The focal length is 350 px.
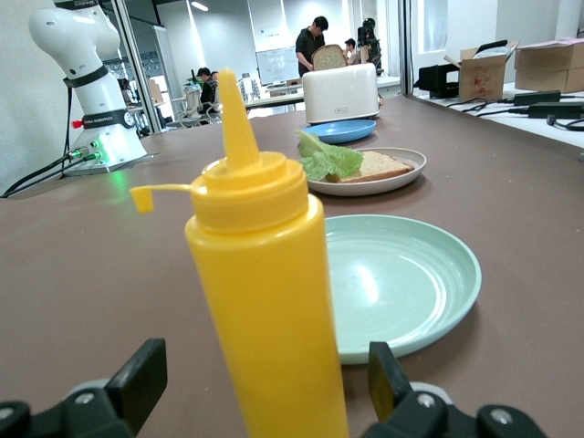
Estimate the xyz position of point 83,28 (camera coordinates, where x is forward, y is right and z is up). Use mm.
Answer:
(870, -525, 478)

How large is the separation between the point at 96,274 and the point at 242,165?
36.9 cm

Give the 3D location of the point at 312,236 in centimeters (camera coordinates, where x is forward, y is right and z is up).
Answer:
(10.7, 0.6, -0.5)

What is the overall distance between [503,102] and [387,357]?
45.45 inches

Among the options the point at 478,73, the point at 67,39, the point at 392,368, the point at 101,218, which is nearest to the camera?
the point at 392,368

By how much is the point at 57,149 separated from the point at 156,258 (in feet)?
3.660

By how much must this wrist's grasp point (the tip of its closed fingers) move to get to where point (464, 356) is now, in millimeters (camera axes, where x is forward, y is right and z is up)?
(55, 117, -25)

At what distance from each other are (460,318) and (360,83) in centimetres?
97.9

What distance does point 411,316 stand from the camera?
0.246m

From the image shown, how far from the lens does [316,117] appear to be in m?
1.109

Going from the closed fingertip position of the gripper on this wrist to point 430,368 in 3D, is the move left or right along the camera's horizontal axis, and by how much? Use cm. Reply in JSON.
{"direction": "right", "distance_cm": 9.4}

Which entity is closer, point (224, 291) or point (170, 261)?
point (224, 291)

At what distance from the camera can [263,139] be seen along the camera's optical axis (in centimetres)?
105.2

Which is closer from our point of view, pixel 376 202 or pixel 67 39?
pixel 376 202

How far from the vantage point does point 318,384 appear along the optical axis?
12.9 cm

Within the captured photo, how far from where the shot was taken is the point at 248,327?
112 mm

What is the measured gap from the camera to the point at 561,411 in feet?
0.589

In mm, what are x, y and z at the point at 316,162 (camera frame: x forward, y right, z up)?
(546, 34, 89)

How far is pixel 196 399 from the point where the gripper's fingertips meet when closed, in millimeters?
91

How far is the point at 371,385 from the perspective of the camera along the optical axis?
14.2 centimetres

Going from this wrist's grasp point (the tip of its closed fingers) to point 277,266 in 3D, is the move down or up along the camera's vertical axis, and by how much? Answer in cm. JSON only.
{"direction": "up", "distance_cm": 4.6}

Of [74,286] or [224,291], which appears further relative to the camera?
[74,286]

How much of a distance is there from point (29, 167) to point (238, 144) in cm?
130.2

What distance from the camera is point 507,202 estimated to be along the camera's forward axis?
16.38 inches

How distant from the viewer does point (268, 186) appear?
0.326ft

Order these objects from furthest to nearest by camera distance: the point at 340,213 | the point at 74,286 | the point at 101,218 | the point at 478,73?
1. the point at 478,73
2. the point at 101,218
3. the point at 340,213
4. the point at 74,286

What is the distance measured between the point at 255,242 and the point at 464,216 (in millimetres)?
361
